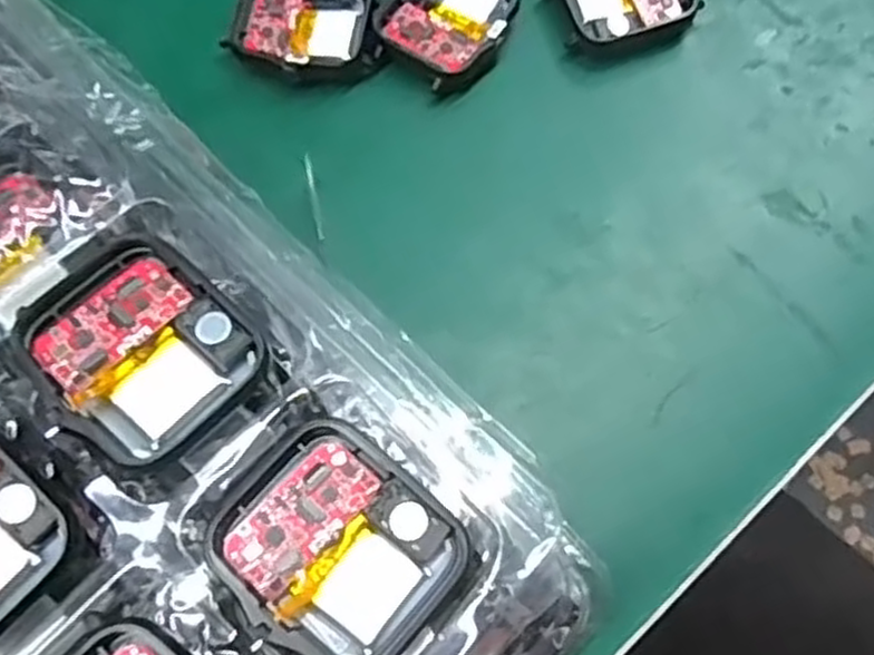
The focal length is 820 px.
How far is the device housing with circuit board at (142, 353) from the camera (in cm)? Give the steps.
Edges: (61, 427), (221, 293)
Real size ≈ 4.2 cm
Size in the image = √((221 − 61)² + (427 − 293)²) = 209 px
Distance = focal length × real size / size in the image = 820 × 4.2 / 209 = 16.5 cm
